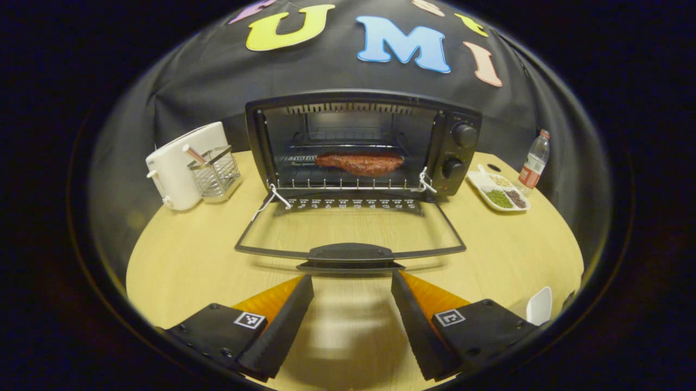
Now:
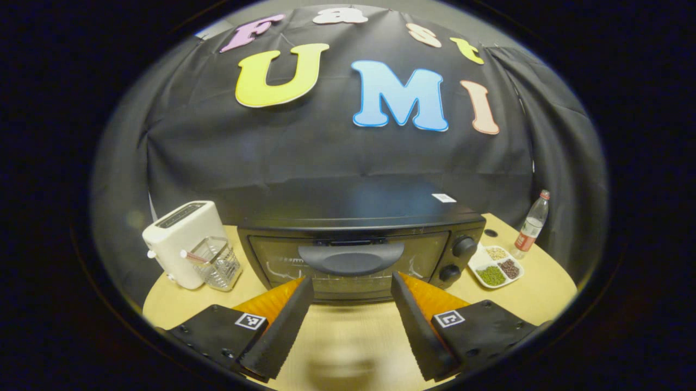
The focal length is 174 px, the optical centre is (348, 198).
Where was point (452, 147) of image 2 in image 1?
[454, 87]
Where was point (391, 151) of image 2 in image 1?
[394, 82]
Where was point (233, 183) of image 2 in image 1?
[240, 114]
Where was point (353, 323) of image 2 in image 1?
[351, 221]
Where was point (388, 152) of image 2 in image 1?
[391, 83]
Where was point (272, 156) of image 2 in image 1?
[280, 86]
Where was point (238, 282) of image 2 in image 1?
[236, 194]
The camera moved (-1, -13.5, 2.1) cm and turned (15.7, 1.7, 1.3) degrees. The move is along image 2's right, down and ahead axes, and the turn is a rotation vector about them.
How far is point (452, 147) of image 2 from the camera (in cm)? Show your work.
Same point in image 1: (454, 87)
Lens distortion: too large to triangulate
Estimated depth: about 54.1 cm
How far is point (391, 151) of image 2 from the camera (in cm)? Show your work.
Same point in image 1: (394, 82)
Lens distortion: too large to triangulate
Estimated depth: about 53.4 cm
